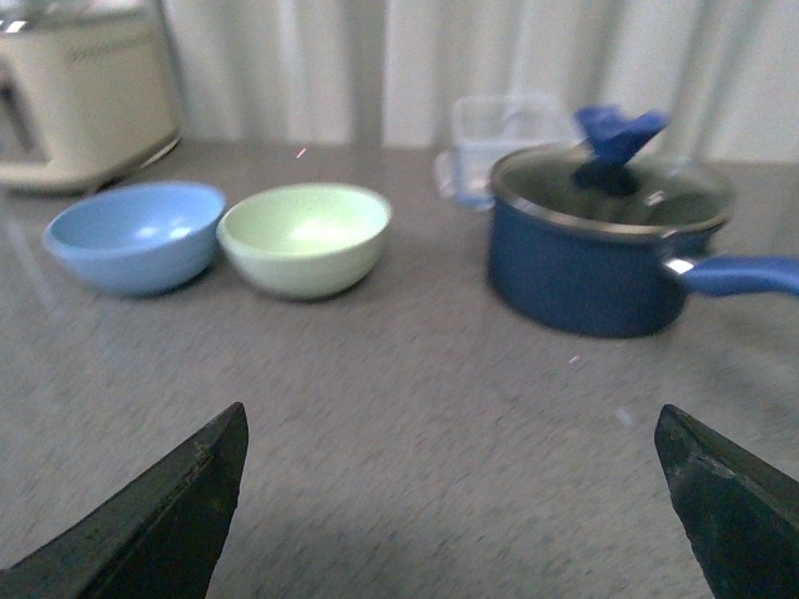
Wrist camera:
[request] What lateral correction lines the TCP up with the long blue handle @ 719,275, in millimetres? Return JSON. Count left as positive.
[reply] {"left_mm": -174}
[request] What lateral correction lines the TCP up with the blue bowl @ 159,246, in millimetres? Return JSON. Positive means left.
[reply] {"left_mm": 186}
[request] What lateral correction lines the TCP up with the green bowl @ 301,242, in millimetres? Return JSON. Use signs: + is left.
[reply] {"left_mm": 99}
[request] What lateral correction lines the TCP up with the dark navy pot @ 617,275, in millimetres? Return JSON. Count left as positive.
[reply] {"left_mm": -132}
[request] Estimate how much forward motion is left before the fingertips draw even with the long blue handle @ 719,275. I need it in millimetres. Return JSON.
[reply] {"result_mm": 177}
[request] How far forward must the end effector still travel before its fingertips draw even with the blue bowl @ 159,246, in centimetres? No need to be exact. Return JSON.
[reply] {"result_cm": 26}
